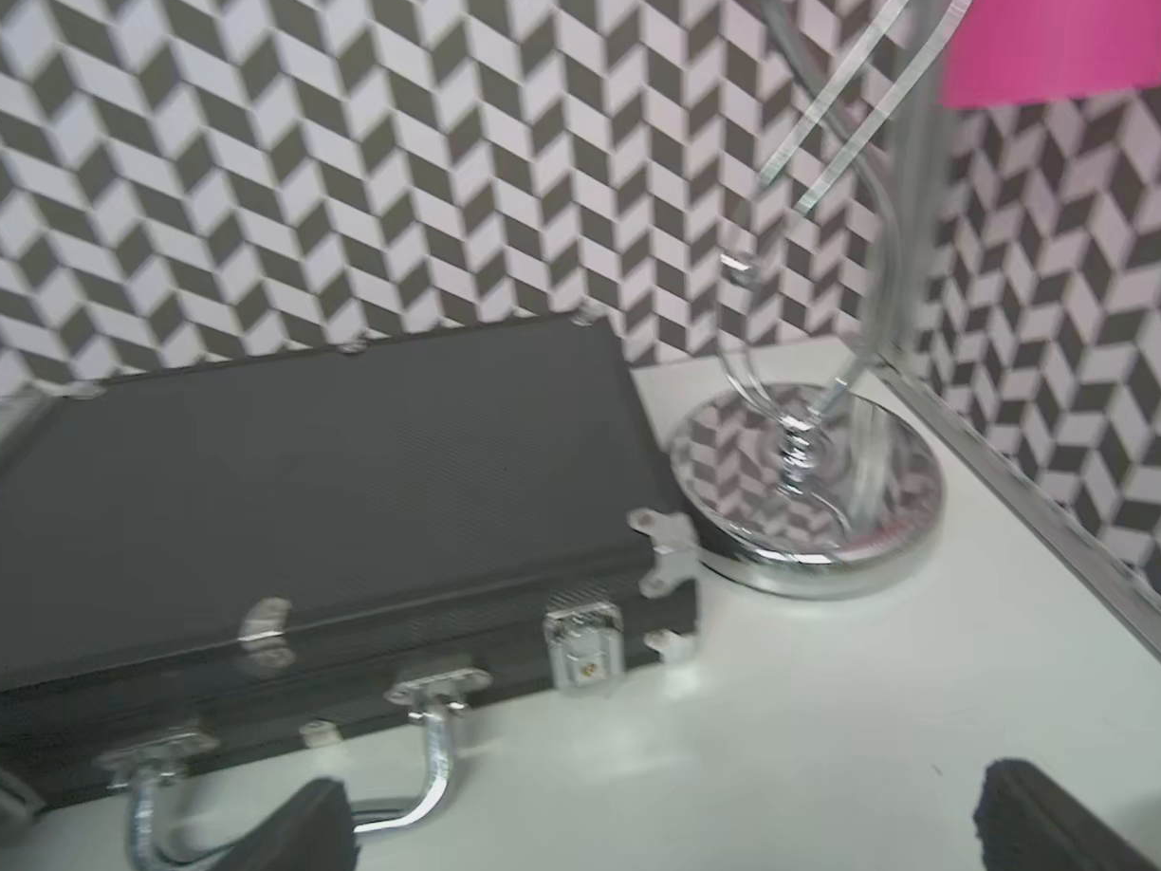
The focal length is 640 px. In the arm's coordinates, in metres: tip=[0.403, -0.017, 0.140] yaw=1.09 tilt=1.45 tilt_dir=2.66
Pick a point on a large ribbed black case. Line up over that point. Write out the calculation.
Large ribbed black case: at (411, 487)
Going straight down, the gripper lands: below the picture
Offset right in the picture ≈ -0.090 m
Offset up in the picture ≈ 0.184 m
Picture right, in the arm's axes = (cos(yaw), sin(yaw)) = (cos(1.09), sin(1.09)) = (0.462, 0.887)
Picture up, in the arm's axes = (-sin(yaw), cos(yaw)) = (-0.887, 0.462)
Move = offset right × picture right + offset up × picture up = -0.090 × (0.462, 0.887) + 0.184 × (-0.887, 0.462) = (-0.205, 0.005) m
Goal = tip + move = (0.403, -0.017) + (-0.205, 0.005) = (0.198, -0.012) m
Distance to move = √((-0.205)² + 0.005²) = 0.205 m
Already lined up (within 0.02 m)? 0.205 ≥ 0.02, so no
